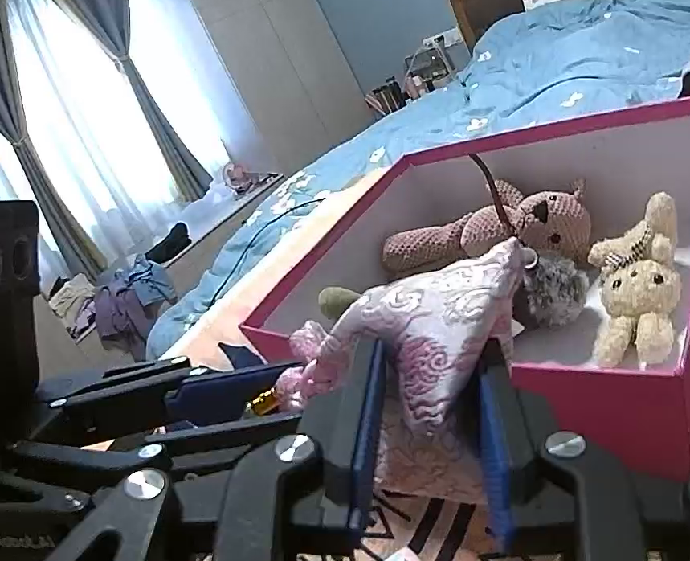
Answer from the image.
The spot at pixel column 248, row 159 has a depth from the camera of 2.75 m.
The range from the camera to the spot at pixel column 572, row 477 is 0.07 m.
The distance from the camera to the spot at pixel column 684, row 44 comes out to 0.99 m.
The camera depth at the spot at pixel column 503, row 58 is 1.60 m.
